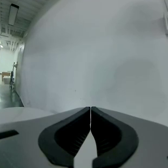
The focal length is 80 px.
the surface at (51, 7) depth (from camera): 35 inches.
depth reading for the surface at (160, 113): 9 inches.
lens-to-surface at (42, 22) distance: 41 inches.
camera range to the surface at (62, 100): 24 inches.
